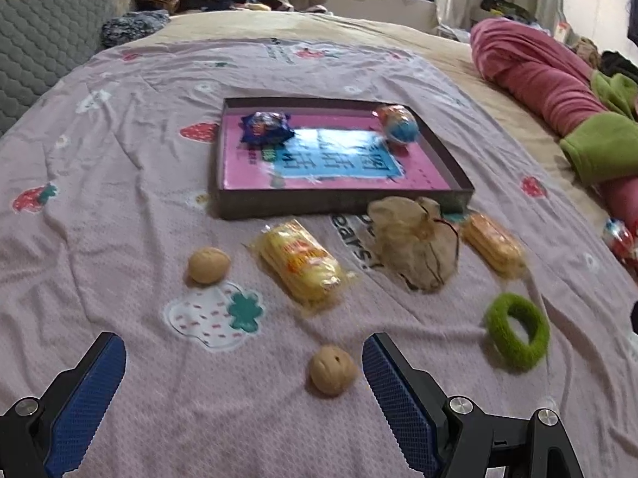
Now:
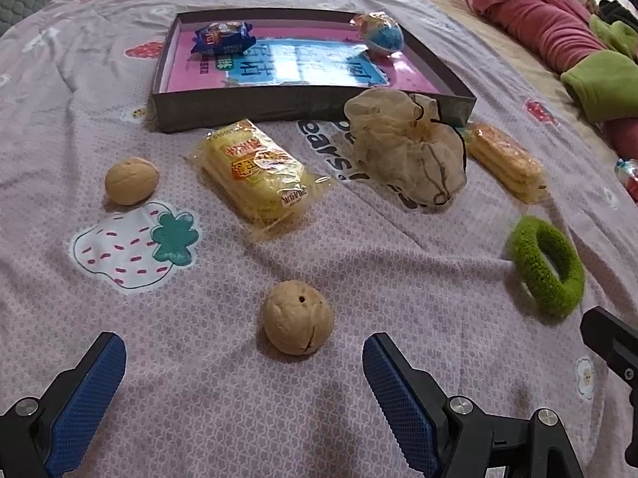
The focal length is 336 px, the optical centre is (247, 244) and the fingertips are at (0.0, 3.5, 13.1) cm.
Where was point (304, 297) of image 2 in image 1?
[338, 357]
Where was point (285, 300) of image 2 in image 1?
[327, 359]
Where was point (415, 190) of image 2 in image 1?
[417, 277]
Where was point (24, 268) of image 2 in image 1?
[126, 328]
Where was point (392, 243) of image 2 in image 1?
[398, 318]
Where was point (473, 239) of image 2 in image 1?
[459, 313]
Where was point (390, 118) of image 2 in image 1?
[402, 222]
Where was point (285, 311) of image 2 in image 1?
[327, 367]
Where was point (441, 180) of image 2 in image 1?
[436, 270]
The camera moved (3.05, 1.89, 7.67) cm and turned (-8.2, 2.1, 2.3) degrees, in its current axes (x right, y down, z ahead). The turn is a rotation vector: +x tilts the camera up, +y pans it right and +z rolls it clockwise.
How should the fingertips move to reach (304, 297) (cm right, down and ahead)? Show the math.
Match in image 1: (338, 357)
Lens distortion: too large to triangulate
Depth by eye ~ 14.5 cm
Right of the camera = (x - centre x) * depth / focal length = (304 - 247) * 14.5 / 336 = 2.5 cm
Down from the camera = (y - centre y) * depth / focal length = (297 - 244) * 14.5 / 336 = 2.3 cm
From the fingertips = (right, down, depth) - fingertips = (2.5, 2.3, 14.5) - (0.0, 3.5, 13.1) = (2.5, -1.2, 1.4) cm
Between the fingers? no
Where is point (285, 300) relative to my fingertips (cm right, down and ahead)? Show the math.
Match in image 1: (327, 359)
Lens distortion: too large to triangulate
Depth by eye ~ 14.5 cm
Right of the camera = (x - centre x) * depth / focal length = (285 - 247) * 14.5 / 336 = 1.6 cm
Down from the camera = (y - centre y) * depth / focal length = (300 - 244) * 14.5 / 336 = 2.4 cm
From the fingertips = (right, down, depth) - fingertips = (1.6, 2.4, 14.5) - (0.0, 3.5, 13.1) = (1.6, -1.1, 1.4) cm
Between the fingers? no
